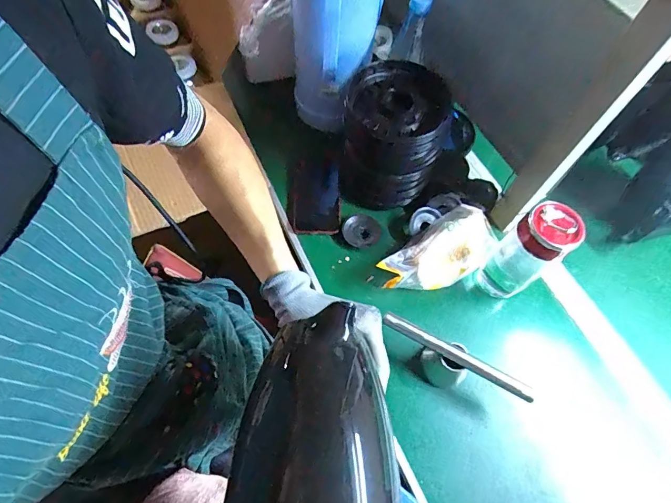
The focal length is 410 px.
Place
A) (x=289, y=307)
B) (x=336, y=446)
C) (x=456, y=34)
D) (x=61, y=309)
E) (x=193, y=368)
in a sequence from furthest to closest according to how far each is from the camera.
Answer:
(x=456, y=34)
(x=193, y=368)
(x=289, y=307)
(x=336, y=446)
(x=61, y=309)

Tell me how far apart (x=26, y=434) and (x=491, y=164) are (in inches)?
27.93

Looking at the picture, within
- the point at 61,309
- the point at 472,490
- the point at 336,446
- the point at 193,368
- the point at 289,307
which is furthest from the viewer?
the point at 472,490

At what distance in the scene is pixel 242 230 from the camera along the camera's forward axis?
1.333 feet

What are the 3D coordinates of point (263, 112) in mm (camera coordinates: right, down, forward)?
(-144, -279, 809)

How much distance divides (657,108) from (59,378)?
95.2 centimetres

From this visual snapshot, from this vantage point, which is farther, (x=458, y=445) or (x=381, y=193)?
(x=381, y=193)

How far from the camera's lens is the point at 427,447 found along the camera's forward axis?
53.1 cm

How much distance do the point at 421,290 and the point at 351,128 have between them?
0.895 feet

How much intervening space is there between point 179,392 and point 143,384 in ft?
0.124

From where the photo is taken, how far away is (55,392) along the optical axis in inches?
10.36

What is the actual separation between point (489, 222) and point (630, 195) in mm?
266

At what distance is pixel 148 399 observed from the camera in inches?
15.87

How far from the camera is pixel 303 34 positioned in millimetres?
608

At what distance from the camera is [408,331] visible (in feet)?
1.744

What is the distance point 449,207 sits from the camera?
2.140 ft

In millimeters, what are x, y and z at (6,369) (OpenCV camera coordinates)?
(-183, 65, 220)

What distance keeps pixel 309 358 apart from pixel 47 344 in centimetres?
18.4

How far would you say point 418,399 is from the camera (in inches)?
21.63

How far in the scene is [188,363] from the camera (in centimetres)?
43.2

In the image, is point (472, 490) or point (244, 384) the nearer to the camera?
point (244, 384)

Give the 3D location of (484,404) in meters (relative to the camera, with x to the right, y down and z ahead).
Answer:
(0.202, 0.208, 0.557)

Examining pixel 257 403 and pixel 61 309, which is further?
pixel 257 403
